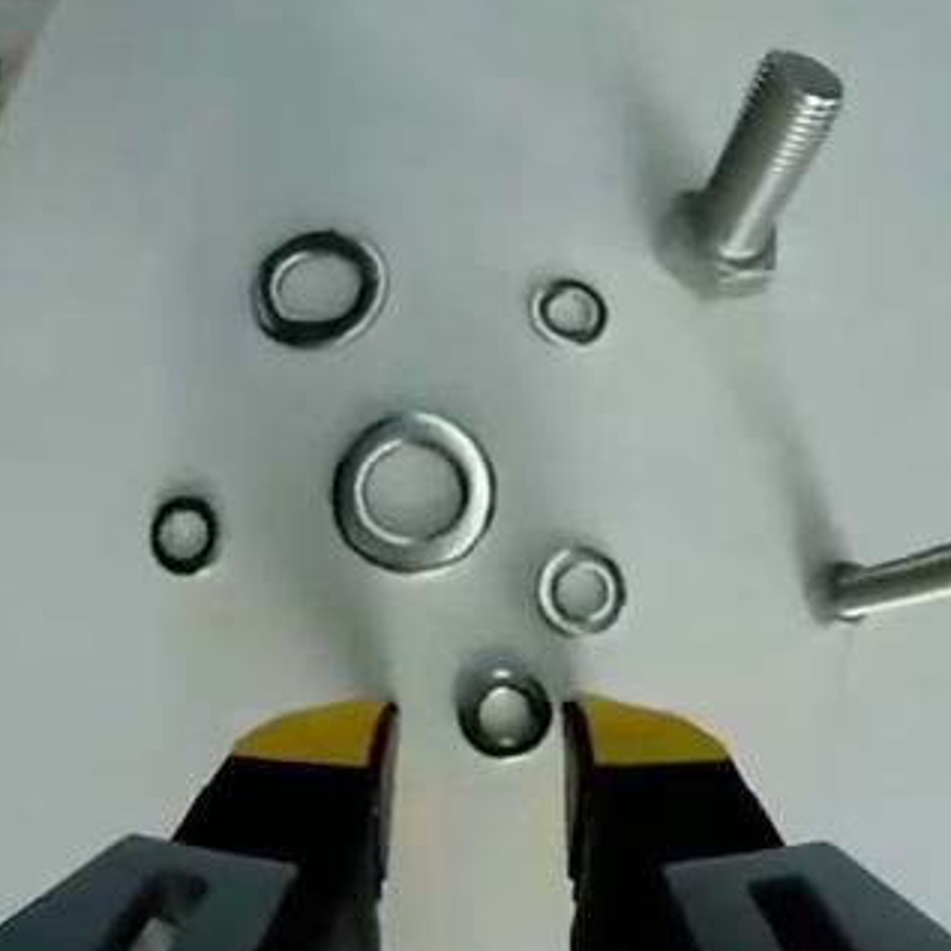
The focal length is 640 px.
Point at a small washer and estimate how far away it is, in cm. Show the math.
Position in the image: (577, 562)
Edges: (582, 547), (582, 637)
Size in the image = 637 - 547 = 90 px
Actual size: about 1.9 cm
Depth = focal length * actual size / size in the image = 640 * 1.9 / 90 = 13.5 cm
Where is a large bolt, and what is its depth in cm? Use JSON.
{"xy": [721, 232], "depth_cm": 14.1}
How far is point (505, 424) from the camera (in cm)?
14.4
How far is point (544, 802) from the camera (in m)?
0.114
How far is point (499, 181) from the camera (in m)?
0.171
